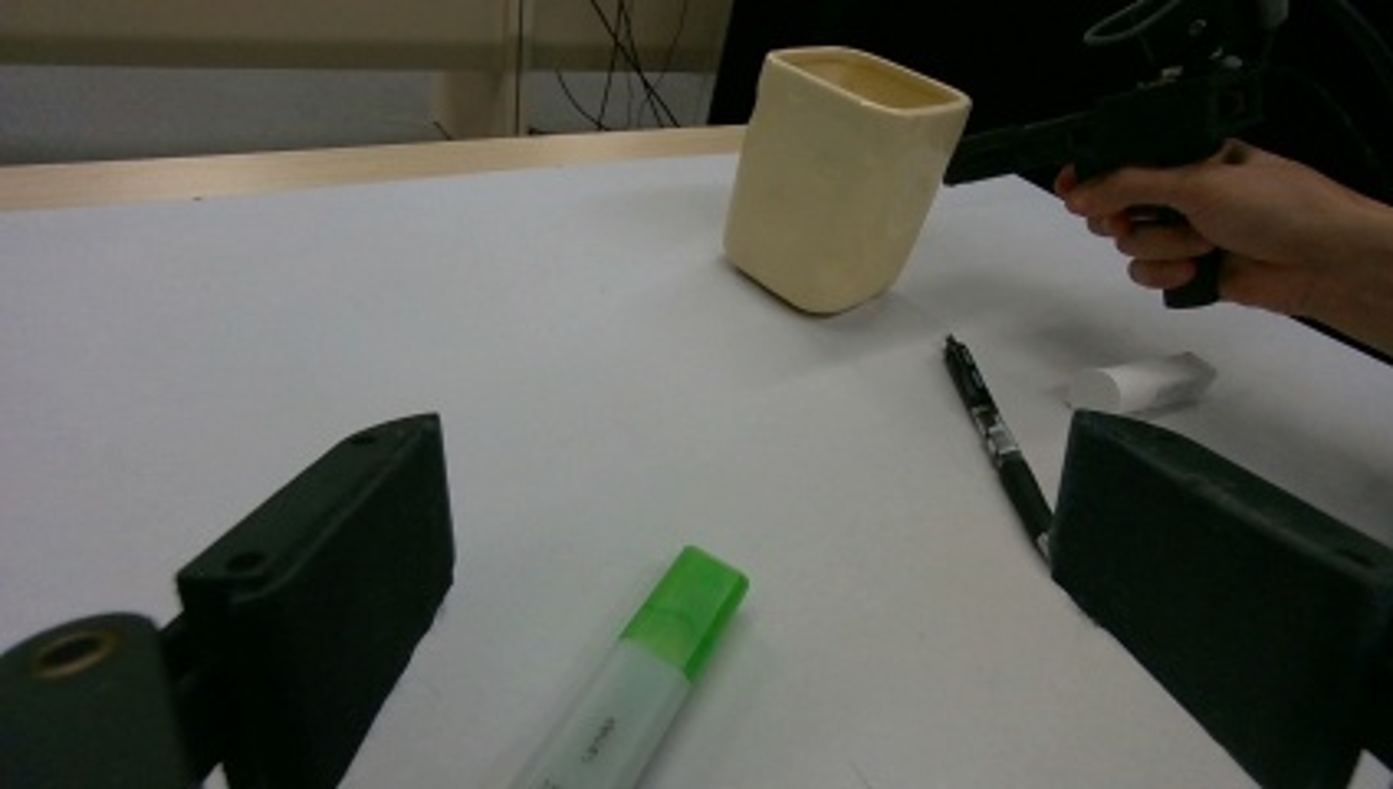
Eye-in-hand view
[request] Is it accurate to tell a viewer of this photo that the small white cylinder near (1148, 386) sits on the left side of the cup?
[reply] no
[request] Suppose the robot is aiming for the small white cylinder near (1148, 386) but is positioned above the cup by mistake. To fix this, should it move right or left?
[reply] right
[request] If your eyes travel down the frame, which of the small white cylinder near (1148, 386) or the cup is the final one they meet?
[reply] the small white cylinder
